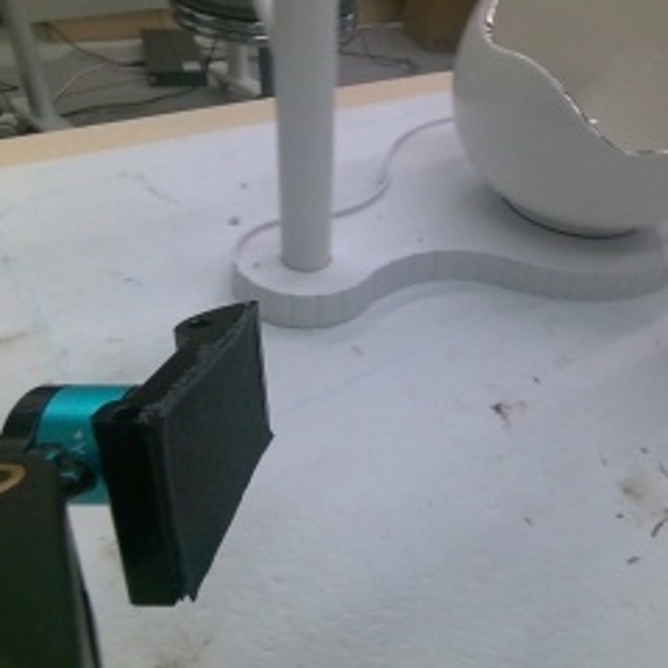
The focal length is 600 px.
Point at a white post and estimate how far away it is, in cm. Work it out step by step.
Pixel: (301, 45)
Edge pixels: (279, 136), (332, 136)
Size in pixels = 332 - 279 = 53 px
Real size ≈ 1.8 cm
Distance from the camera = focal length * real size / size in pixels = 600 * 1.8 / 53 = 20.4 cm
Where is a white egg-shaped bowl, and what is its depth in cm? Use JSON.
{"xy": [608, 90], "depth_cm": 31.9}
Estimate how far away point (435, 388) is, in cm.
21.7
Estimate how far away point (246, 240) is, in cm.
24.9
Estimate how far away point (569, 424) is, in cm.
21.3
